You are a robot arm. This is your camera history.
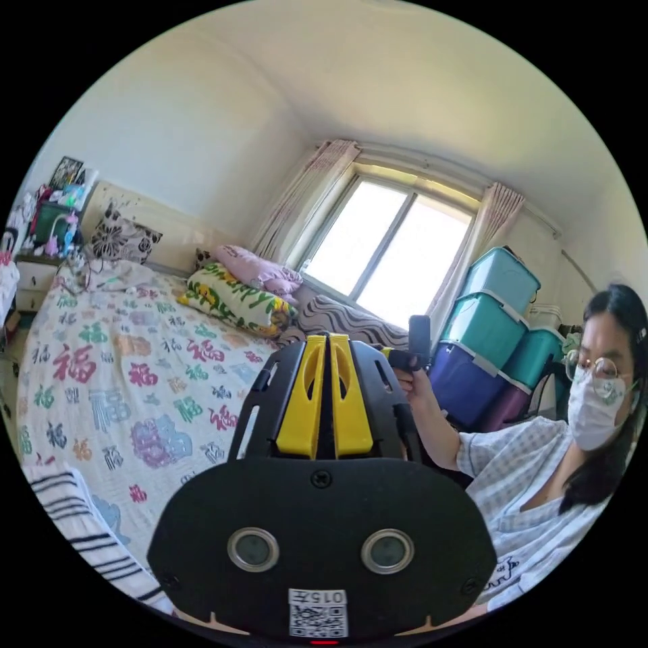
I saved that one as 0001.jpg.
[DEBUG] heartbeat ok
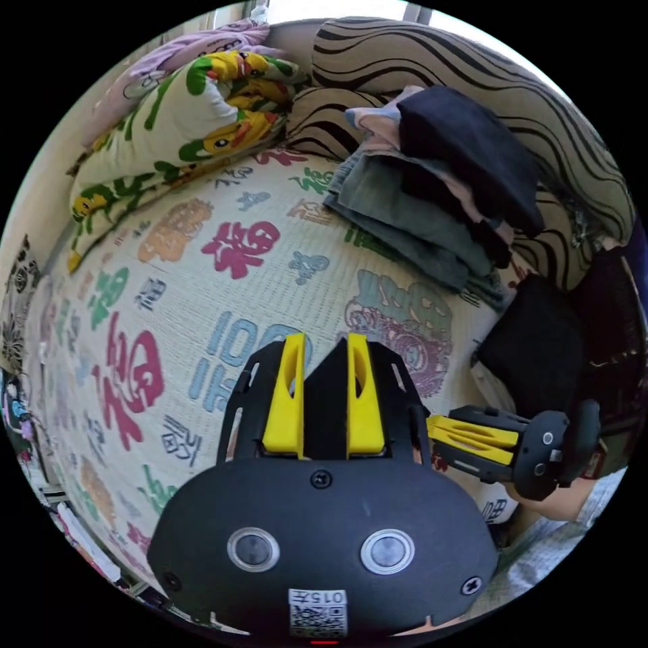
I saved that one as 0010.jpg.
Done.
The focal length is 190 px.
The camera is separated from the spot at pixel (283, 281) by 0.26 m.
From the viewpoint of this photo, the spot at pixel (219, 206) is 0.31 m away.
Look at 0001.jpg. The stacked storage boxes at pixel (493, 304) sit 0.76 m from the camera.
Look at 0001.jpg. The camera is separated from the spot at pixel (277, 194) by 2.04 m.
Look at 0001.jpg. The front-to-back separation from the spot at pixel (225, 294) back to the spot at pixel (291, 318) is 0.31 m.
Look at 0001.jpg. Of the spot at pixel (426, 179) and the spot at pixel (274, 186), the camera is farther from the spot at pixel (274, 186).
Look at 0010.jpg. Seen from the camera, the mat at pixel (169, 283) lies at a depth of 0.25 m.
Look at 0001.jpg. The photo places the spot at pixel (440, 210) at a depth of 1.58 m.
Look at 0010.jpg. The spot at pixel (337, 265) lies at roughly 0.28 m from the camera.
